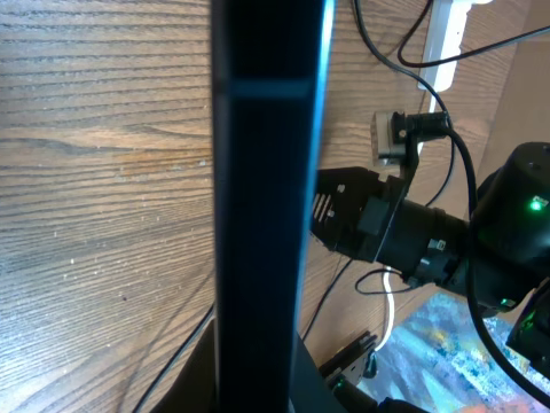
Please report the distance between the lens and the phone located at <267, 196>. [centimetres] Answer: 4.4 cm.
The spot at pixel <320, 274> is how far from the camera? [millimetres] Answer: 476 mm.
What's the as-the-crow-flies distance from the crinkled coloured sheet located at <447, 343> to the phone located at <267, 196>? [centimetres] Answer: 112.4 cm.
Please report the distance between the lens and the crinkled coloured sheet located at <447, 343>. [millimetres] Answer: 1010 mm.
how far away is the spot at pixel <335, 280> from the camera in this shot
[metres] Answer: 0.513 m.
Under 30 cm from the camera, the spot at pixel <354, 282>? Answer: Nope.
